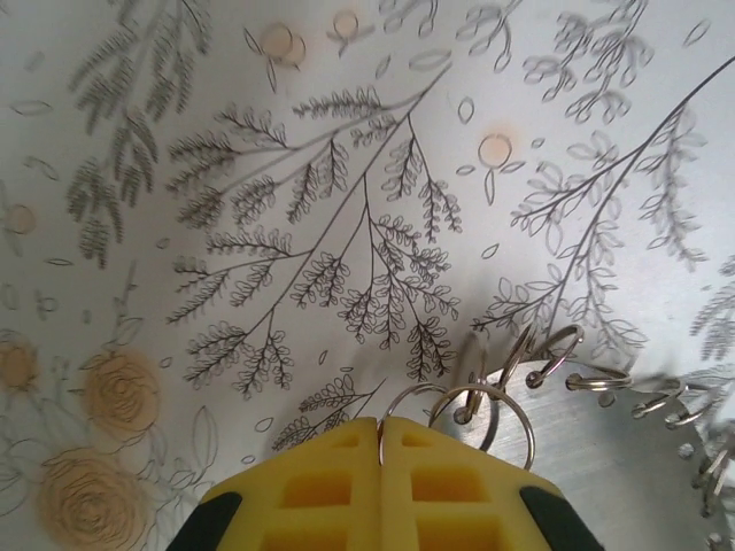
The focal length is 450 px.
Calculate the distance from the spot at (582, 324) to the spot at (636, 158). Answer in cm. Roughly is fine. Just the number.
5

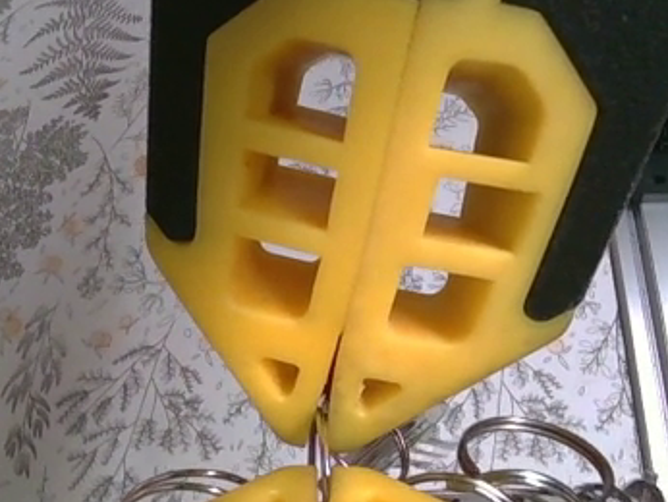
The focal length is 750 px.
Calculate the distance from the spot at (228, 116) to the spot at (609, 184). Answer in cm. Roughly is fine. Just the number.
4

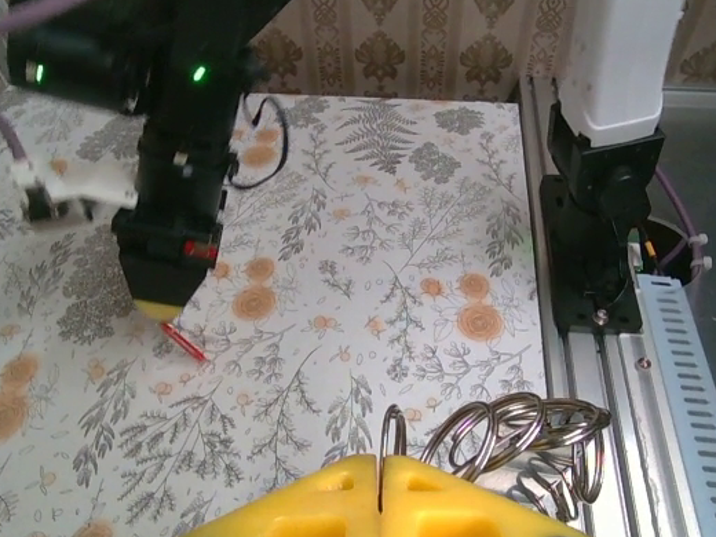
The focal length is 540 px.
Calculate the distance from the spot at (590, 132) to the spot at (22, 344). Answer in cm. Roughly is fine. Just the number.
50

